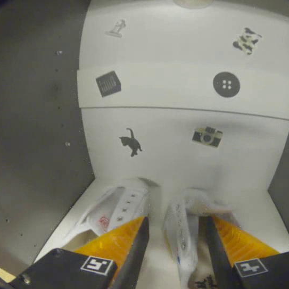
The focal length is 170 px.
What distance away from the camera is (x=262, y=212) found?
0.20m

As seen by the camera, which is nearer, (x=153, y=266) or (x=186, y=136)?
(x=153, y=266)

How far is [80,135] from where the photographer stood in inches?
10.35

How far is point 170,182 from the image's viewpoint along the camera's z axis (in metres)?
0.27

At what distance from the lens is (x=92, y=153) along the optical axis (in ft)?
0.94

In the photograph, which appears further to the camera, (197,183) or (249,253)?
(197,183)

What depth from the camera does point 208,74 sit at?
190 mm

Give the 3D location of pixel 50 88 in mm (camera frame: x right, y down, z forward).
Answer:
(-123, -82, 183)

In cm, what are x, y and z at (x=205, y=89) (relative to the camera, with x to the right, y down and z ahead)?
(7.4, -8.2, 19.9)

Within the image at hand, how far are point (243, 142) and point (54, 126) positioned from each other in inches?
10.39

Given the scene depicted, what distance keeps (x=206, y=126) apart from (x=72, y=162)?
205mm

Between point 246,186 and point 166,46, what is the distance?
0.28 metres

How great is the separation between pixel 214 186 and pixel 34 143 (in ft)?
0.90

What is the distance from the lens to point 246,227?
0.592 feet

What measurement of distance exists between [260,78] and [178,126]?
0.458 ft

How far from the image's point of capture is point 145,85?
0.21 metres

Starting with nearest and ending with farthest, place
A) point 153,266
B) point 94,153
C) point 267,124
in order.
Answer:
point 153,266, point 267,124, point 94,153

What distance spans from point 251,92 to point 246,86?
0.042 feet

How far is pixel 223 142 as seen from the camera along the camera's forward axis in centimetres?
22.6

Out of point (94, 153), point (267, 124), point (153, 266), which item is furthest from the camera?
point (94, 153)

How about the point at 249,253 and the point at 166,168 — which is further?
the point at 166,168

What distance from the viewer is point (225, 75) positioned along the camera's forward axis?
184mm

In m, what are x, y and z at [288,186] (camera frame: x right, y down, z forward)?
(0.210, 0.071, 0.179)
